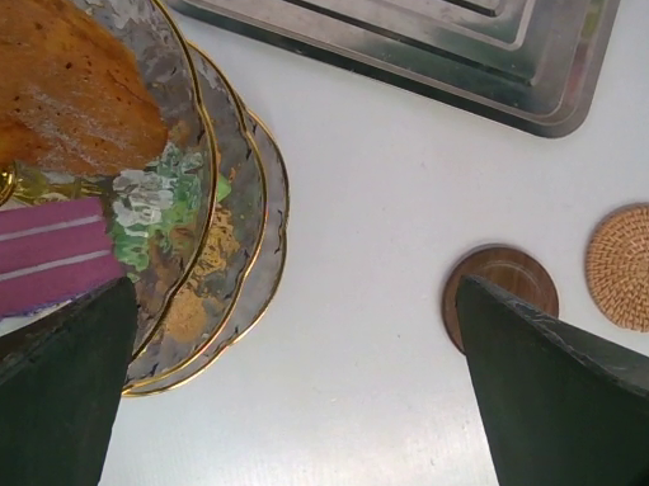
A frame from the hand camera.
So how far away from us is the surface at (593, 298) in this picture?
Approx. 0.429 m
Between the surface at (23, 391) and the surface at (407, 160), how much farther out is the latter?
Approx. 0.331 m
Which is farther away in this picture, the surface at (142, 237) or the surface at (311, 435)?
The surface at (311, 435)
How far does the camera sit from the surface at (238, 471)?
Approx. 0.396 m
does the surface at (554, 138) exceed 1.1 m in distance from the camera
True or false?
False
